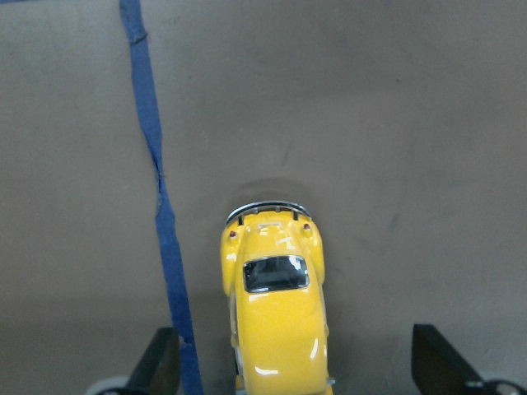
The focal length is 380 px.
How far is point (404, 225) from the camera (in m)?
0.196
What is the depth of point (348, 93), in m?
0.187
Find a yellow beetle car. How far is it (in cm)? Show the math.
Position in the image: (272, 242)
Edges: (230, 303), (322, 295)
Size in pixels = √((322 − 230)² + (303 − 295)²) = 92 px
Physical size ≈ 4.1 cm
Distance from the camera = focal length × physical size ÷ size in pixels = 380 × 4.1 ÷ 92 = 16.9 cm
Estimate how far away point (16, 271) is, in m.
0.192
